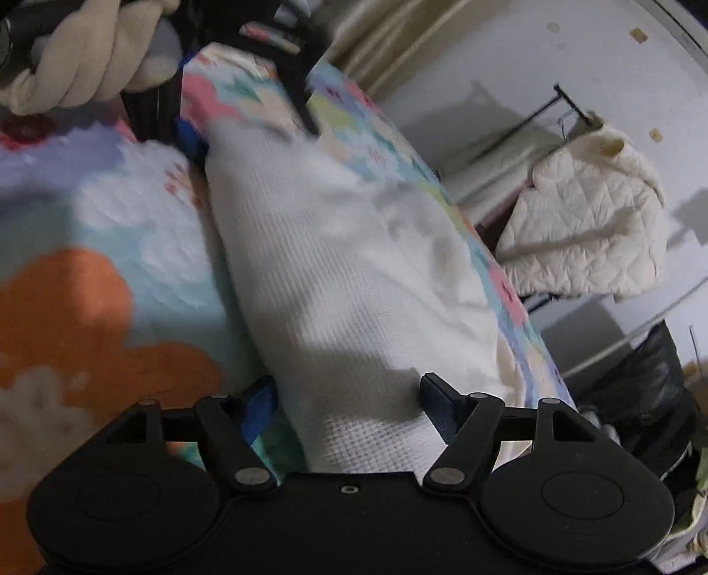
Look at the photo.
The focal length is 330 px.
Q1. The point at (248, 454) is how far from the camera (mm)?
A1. Approximately 67mm

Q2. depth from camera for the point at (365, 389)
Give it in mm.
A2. Approximately 140mm

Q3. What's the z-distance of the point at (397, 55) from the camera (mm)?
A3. Approximately 972mm

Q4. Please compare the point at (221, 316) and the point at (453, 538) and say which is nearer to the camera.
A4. The point at (453, 538)

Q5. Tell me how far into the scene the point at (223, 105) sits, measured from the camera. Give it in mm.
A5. Approximately 288mm

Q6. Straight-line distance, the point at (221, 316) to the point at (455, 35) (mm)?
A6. Approximately 1568mm

